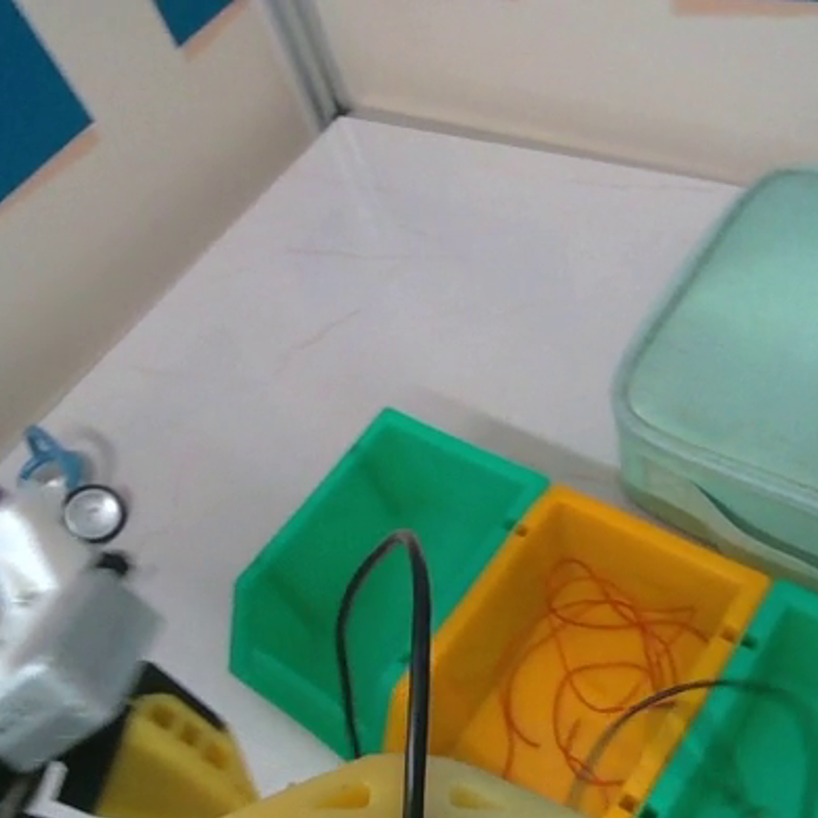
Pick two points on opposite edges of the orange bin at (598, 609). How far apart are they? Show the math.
Physical size ≈ 11.8 cm
Edge pixels: (465, 600), (696, 710)
Size in the image = √((696 − 465)² + (710 − 600)²) = 256 px
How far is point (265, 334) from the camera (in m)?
0.695
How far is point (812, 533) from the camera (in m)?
0.392
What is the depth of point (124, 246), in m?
0.795
